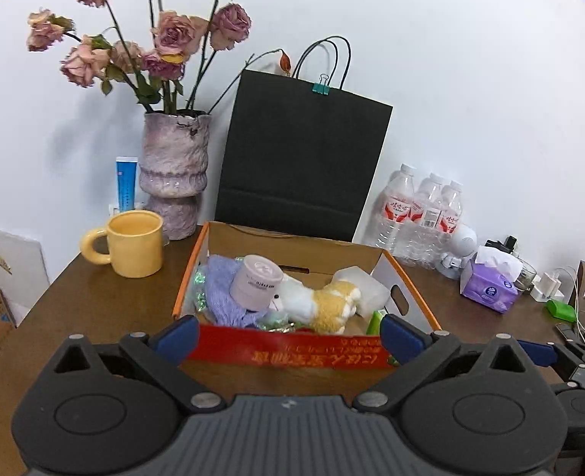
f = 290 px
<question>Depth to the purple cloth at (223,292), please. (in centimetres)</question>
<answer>The photo places the purple cloth at (223,292) at a depth of 33.9 cm.</answer>
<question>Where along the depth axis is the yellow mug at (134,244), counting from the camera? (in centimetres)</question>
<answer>Along the camera's viewing axis, the yellow mug at (134,244) is 37.6 cm out.</answer>
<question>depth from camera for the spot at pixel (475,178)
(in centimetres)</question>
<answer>Along the camera's viewing axis, the spot at pixel (475,178) is 61.0 cm out.</answer>
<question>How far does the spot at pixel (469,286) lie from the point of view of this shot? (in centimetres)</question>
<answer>Seen from the camera, the spot at pixel (469,286) lies at a depth of 55.7 cm.</answer>
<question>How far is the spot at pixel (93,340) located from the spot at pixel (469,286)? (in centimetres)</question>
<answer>The vector from the spot at pixel (93,340) to the spot at pixel (469,286) has a length of 71.6 cm.</answer>
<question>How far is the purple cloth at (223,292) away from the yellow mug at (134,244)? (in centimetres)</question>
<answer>The distance separating the purple cloth at (223,292) and the yellow mug at (134,244) is roughly 16.5 cm.</answer>
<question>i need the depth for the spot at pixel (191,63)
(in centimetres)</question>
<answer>From the lens, the spot at pixel (191,63) is about 46.7 cm away.</answer>
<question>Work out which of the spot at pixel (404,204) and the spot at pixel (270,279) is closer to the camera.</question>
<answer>Of the spot at pixel (404,204) and the spot at pixel (270,279), the one in front from the camera's view is the spot at pixel (270,279).</answer>
